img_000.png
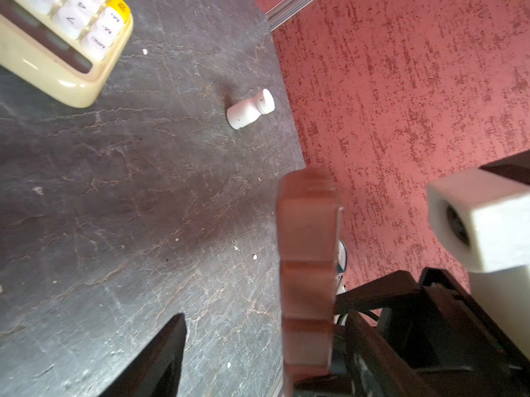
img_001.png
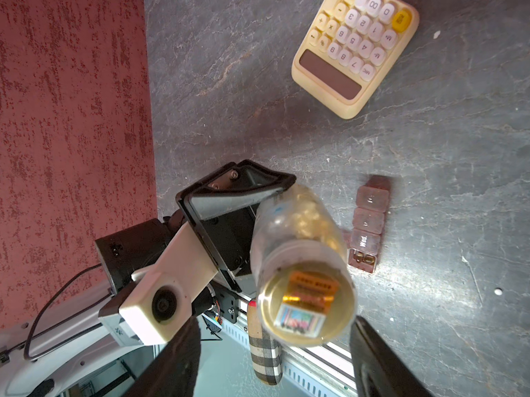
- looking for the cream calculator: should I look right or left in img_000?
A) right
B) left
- B
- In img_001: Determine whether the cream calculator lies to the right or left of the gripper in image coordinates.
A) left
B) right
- B
